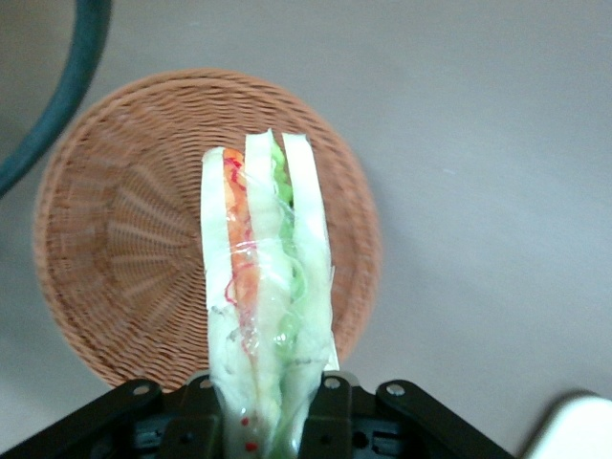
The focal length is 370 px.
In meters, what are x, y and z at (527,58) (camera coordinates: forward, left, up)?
(0.311, -0.184, 0.148)

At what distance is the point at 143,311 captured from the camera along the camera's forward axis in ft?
1.17

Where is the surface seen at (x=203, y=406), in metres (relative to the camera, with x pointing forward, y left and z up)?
(0.103, 0.029, -0.048)

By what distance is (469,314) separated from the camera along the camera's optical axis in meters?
0.34

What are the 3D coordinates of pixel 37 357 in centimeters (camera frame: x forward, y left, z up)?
(39.1, 28.7, -13.0)

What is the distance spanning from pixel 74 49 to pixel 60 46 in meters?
0.01

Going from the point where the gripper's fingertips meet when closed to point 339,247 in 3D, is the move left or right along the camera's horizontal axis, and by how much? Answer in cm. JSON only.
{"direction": "right", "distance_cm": 3.9}

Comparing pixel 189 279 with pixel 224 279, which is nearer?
pixel 224 279

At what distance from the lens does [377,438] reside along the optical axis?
0.344 ft

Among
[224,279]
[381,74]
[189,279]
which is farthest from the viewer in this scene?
[189,279]

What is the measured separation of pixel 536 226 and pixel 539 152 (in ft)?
0.21

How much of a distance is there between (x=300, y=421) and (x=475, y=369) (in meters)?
0.29

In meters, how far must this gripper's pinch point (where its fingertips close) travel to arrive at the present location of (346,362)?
0.21

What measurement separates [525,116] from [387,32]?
0.455 ft

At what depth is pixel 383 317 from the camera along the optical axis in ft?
1.14

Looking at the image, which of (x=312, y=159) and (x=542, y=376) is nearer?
(x=312, y=159)

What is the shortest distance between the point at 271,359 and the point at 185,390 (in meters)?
0.03

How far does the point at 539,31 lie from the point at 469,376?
0.31 metres

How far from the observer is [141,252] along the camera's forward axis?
352mm

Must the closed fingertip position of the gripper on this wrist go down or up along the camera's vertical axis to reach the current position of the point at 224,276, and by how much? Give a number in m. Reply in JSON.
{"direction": "up", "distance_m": 0.037}

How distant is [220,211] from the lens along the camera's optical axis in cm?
14.1

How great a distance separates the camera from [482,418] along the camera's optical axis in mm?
351

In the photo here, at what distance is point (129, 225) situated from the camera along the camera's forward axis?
0.35 metres

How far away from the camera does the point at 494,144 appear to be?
1.053 ft

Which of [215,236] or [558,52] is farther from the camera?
[558,52]

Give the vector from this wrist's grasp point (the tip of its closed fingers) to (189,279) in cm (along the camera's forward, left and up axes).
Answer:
(18.4, 9.9, 1.0)

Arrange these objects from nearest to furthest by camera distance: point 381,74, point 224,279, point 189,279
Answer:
point 224,279 → point 381,74 → point 189,279
